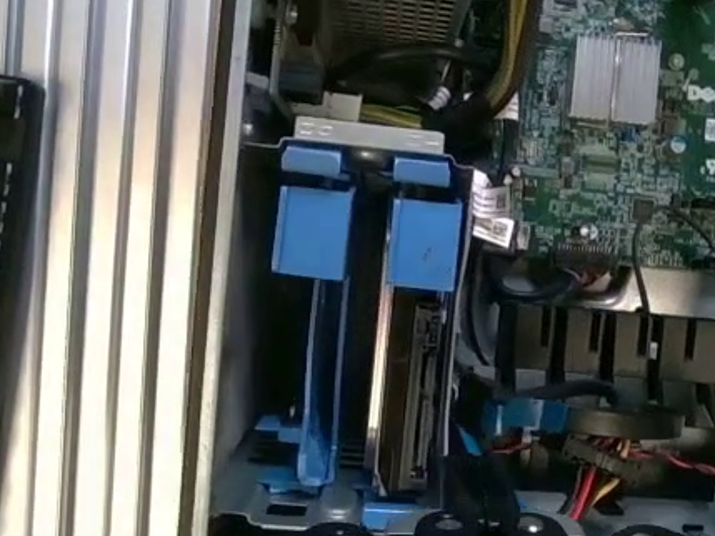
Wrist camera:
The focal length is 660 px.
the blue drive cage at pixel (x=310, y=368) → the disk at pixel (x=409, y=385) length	4cm.
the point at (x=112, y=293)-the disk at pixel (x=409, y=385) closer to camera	The disk at pixel (x=409, y=385).
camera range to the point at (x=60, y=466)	37cm.
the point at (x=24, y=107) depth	34cm.
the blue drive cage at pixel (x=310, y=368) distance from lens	23cm.
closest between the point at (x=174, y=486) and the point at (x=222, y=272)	The point at (x=222, y=272).
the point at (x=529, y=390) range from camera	26cm.
